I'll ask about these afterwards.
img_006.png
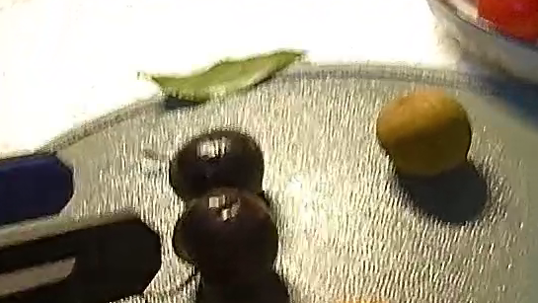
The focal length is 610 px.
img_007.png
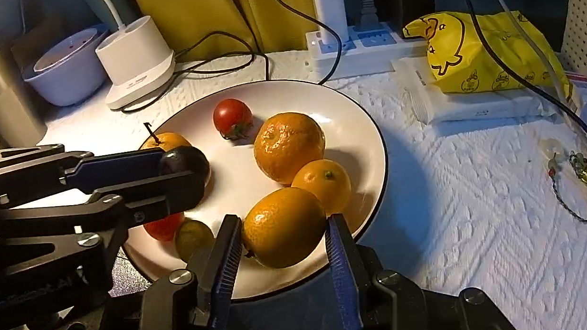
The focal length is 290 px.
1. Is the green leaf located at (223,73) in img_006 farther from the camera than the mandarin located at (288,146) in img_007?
yes
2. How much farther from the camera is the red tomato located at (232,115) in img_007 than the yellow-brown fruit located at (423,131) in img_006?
0.05m
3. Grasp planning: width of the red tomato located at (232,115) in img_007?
approximately 0.03m
